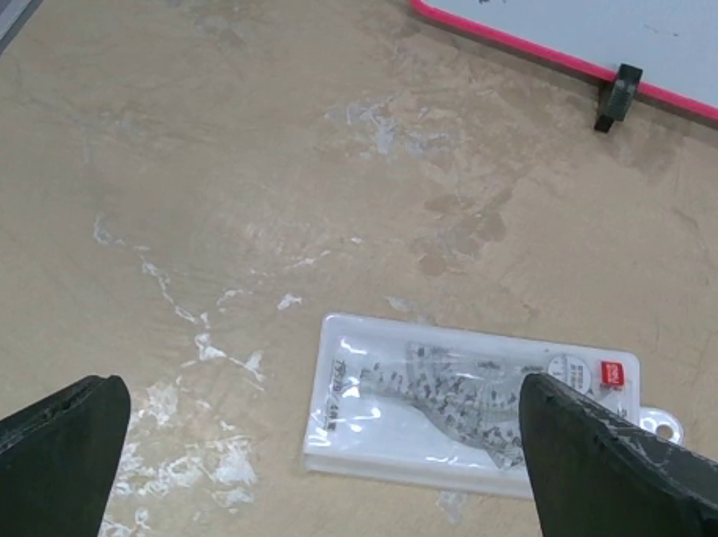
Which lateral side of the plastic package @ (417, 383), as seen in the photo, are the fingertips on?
left

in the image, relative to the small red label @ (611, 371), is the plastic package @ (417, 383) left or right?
left

